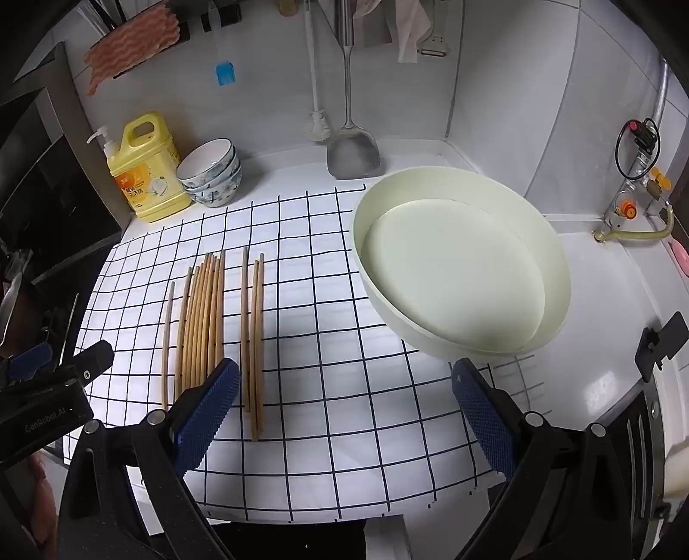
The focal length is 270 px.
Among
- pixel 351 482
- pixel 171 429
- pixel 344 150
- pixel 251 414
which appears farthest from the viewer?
pixel 344 150

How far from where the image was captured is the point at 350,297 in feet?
1.064

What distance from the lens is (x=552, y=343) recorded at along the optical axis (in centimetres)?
27.3

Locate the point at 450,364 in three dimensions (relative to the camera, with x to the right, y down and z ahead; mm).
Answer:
(116, 78, 272)

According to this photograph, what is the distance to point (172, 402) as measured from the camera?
25.2cm

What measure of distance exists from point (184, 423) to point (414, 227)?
34.9 centimetres

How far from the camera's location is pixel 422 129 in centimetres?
46.9

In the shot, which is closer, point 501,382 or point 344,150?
point 501,382

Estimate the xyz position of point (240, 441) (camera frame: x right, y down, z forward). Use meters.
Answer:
(-0.112, 0.157, 0.233)

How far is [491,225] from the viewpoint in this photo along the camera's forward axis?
354 millimetres

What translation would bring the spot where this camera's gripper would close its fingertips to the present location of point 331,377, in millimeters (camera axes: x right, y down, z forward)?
(-17, 53, 143)

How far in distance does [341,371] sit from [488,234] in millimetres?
283

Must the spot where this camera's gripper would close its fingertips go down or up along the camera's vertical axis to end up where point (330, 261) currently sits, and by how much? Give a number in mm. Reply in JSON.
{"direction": "up", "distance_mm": 80}

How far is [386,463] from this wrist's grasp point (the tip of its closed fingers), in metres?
0.160

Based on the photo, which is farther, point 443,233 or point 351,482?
point 443,233

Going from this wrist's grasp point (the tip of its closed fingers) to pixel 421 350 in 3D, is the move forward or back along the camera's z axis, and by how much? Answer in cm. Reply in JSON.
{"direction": "forward", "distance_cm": 13.8}

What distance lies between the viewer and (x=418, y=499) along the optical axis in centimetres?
19.1

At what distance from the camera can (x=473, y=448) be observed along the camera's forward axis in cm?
21.6

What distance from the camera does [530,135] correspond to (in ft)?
0.848

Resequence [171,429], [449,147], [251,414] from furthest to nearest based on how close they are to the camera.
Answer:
1. [449,147]
2. [251,414]
3. [171,429]

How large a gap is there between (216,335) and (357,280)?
0.631ft

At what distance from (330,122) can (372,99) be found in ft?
0.310

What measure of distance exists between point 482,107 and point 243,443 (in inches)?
23.98

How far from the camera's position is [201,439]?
0.072 m

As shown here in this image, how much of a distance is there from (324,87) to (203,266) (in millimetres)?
371

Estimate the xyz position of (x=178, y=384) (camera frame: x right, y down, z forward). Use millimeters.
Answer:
(-205, 111, 264)

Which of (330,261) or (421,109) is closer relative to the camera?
(330,261)
